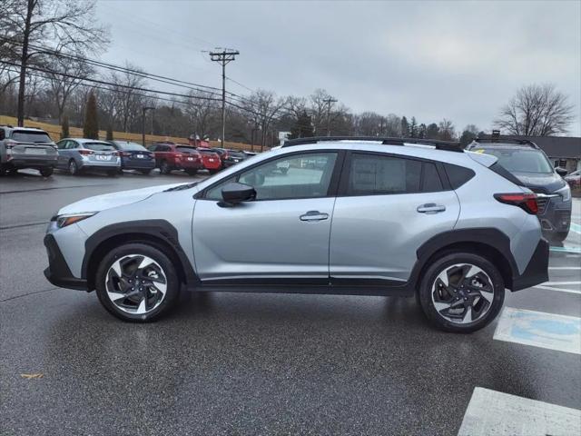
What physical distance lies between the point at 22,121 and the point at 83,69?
560 cm

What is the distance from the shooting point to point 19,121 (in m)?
30.4

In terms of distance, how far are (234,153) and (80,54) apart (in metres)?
12.7

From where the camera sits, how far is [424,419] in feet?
9.25

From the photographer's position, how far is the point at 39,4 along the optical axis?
29.9 meters

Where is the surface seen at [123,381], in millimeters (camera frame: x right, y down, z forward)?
(-1158, 1127, 3141)

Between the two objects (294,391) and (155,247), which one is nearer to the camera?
(294,391)

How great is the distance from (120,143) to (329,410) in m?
24.1

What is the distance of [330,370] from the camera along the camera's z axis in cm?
339

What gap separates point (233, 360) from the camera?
138 inches

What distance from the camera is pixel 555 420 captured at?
2.86m

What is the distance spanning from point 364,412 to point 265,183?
2094 mm

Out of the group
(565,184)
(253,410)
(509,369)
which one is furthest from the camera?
(565,184)

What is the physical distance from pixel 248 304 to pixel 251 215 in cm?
128

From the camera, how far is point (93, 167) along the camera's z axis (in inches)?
802

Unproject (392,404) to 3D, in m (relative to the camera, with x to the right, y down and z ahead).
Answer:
(0.66, 1.21, 2.95)

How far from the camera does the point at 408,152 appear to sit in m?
4.14

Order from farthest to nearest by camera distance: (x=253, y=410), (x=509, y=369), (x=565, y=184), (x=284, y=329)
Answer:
1. (x=565, y=184)
2. (x=284, y=329)
3. (x=509, y=369)
4. (x=253, y=410)

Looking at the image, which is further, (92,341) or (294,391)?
(92,341)

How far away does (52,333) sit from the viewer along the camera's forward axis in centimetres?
387

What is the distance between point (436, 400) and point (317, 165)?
214 cm

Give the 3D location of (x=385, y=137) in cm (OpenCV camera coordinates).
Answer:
(90, -76, 432)

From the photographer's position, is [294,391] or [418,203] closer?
[294,391]
